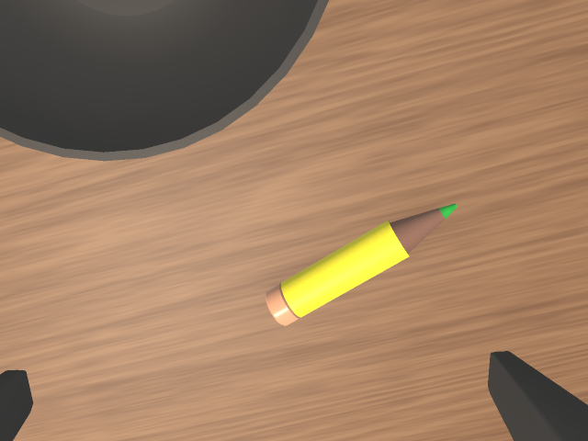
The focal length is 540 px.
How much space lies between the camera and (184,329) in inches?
9.80

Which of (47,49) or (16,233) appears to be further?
(16,233)

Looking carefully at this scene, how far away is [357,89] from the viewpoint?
21.0 centimetres

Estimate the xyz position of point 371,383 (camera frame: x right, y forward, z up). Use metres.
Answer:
(0.037, 0.256, -0.078)

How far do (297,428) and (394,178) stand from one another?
134mm

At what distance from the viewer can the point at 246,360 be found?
25.4cm

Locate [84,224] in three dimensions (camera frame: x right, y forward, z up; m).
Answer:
(-0.091, 0.233, -0.002)

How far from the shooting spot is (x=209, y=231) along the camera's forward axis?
0.232 meters

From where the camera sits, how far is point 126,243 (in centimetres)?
23.5

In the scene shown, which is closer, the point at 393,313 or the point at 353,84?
the point at 353,84

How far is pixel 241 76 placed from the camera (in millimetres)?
181

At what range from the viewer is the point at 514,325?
24.3 cm

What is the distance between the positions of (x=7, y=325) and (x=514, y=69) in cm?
24.7

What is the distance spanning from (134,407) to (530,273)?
19.7cm

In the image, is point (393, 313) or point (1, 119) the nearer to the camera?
point (1, 119)

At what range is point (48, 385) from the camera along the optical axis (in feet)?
0.860

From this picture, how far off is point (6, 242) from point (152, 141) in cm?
10.4
